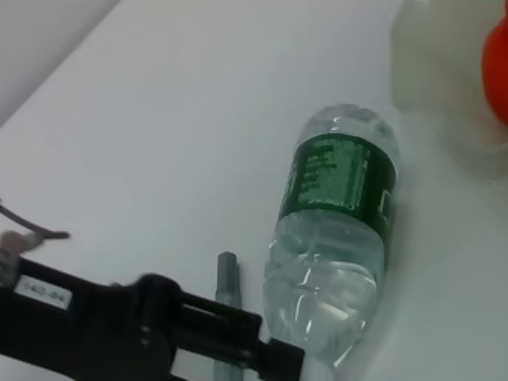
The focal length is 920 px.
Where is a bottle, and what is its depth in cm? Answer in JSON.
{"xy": [326, 262], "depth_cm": 45.8}
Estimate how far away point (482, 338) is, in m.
0.447
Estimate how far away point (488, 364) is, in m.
0.436
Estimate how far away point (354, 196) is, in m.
0.475
